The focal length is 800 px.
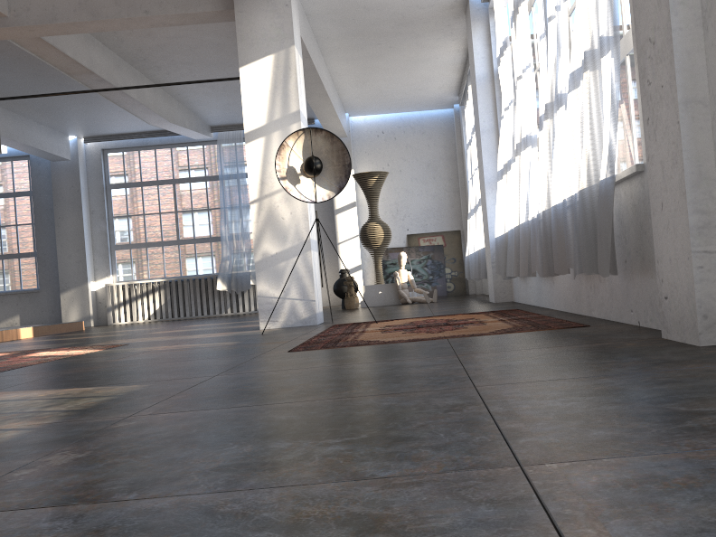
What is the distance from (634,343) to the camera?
3402 millimetres

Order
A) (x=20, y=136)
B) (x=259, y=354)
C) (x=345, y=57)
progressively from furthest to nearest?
1. (x=20, y=136)
2. (x=345, y=57)
3. (x=259, y=354)

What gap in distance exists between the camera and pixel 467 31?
1078cm

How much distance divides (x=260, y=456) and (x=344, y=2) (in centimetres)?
925

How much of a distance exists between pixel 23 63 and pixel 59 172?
18.2 ft

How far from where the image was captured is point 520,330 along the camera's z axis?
4784 mm

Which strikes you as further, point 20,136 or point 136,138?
point 136,138

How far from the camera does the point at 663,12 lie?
3184 millimetres

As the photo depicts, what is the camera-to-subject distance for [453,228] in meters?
17.0

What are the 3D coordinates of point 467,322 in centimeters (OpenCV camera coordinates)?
(85, 42, 615)

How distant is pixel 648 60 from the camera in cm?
342

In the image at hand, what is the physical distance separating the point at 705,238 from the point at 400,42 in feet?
31.3

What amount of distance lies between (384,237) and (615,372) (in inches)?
447

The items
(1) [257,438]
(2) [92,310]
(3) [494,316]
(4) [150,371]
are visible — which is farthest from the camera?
(2) [92,310]

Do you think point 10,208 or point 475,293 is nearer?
point 475,293

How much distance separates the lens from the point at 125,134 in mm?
17233

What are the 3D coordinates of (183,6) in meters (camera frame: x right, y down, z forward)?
(-1.81, -2.74, 8.55)

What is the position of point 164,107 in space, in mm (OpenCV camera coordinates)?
(-3276, -2751, 13961)

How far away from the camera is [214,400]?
9.17 feet

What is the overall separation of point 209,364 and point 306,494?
10.1 ft

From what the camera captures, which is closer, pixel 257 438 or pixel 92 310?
pixel 257 438

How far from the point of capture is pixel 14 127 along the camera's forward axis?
14.8m

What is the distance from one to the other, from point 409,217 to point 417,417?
1512 centimetres
